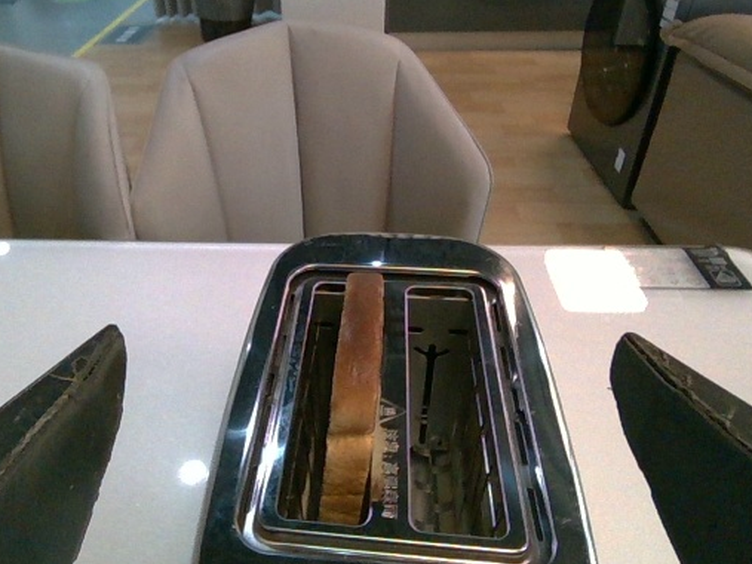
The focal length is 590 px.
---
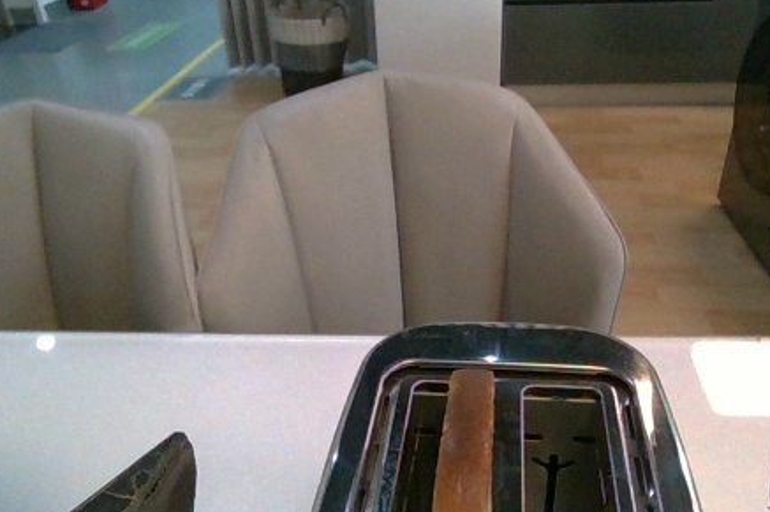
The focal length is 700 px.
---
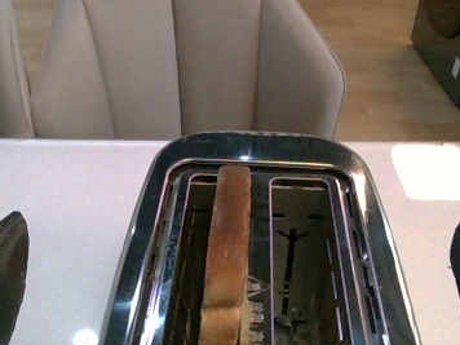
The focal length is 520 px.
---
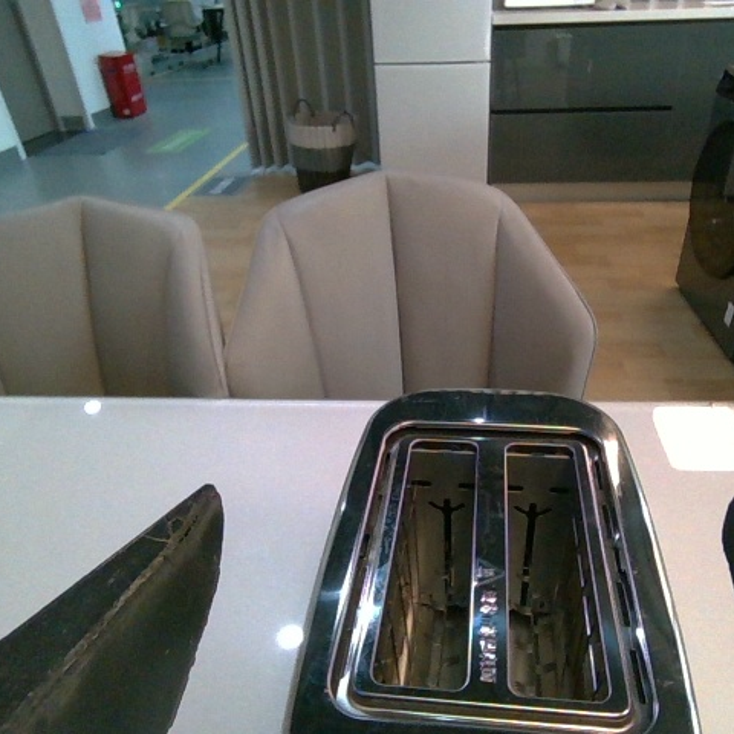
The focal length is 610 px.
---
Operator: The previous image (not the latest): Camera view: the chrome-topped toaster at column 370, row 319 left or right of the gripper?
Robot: I'm going with right.
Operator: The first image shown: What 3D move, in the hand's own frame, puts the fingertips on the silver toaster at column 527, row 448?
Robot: About 3.2 inches right, 5.7 inches down and 3.7 inches forward.
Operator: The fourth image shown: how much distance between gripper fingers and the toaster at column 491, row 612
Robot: Around 6.8 inches to the toaster at column 491, row 612.
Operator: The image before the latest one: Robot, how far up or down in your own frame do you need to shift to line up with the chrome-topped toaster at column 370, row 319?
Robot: About 5.8 inches down.
